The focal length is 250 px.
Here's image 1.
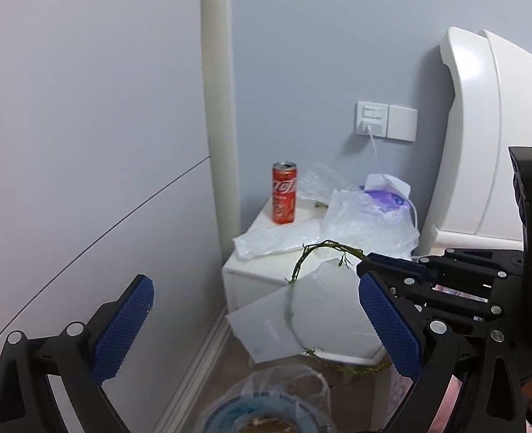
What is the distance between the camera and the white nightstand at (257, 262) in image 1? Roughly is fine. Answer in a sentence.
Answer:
I'd estimate 51 centimetres.
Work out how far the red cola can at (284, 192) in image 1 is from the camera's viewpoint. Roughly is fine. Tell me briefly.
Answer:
Looks like 57 centimetres.
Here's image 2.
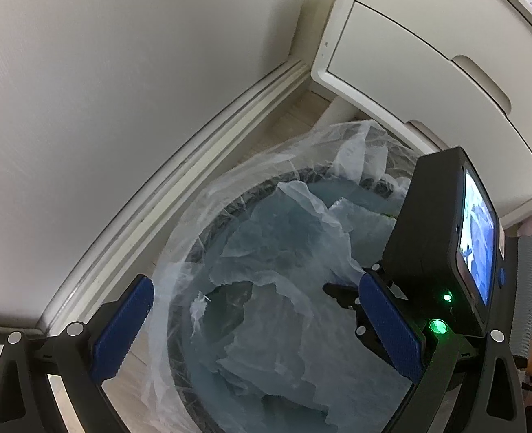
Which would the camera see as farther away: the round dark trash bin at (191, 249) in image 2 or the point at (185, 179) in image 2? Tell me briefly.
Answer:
Probably the point at (185, 179) in image 2.
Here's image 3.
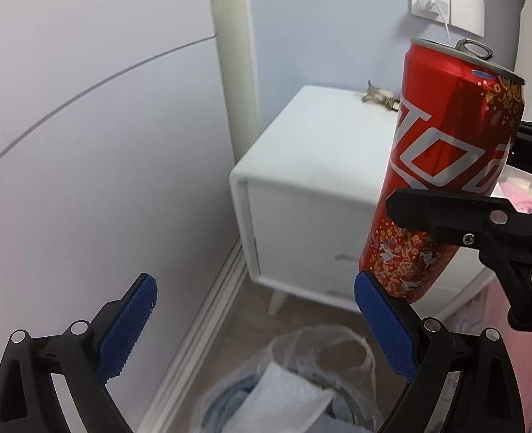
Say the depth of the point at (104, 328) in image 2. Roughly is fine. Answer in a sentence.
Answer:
That's 6 centimetres.
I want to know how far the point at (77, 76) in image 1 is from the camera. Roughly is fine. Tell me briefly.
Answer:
Looks like 24 centimetres.
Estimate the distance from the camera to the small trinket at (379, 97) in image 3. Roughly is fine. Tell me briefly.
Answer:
41 centimetres, roughly.
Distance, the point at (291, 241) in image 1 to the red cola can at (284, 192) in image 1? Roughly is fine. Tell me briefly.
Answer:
approx 11 centimetres
